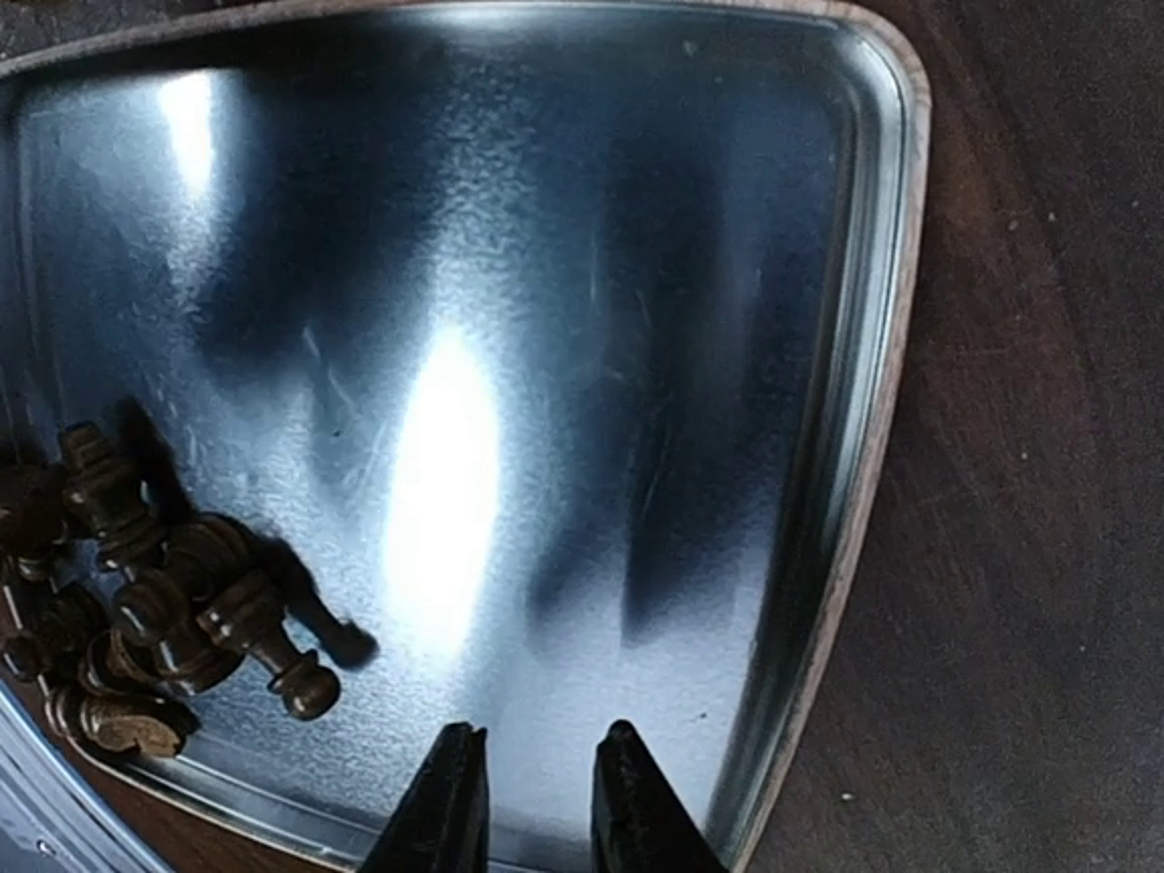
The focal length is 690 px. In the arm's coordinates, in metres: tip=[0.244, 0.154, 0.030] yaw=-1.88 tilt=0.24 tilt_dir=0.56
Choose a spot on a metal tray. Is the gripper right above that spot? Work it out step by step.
Metal tray: pixel (502, 292)
Going straight down, the gripper lands at: (560, 668)
Offset right in the picture ≈ -0.007 m
Offset up in the picture ≈ 0.065 m
Picture right, in the arm's axes = (cos(yaw), sin(yaw)) = (cos(-1.88), sin(-1.88)) = (-0.304, -0.953)
Picture up, in the arm's axes = (-sin(yaw), cos(yaw)) = (0.953, -0.304)
Move = offset right × picture right + offset up × picture up = -0.007 × (-0.304, -0.953) + 0.065 × (0.953, -0.304) = (0.064, -0.013) m
Goal = tip + move = (0.244, 0.154) + (0.064, -0.013) = (0.308, 0.141) m
Distance to move = √(0.064² + (-0.013)²) = 0.065 m
Lined up (within 0.02 m)? 0.065 ≥ 0.02, so no
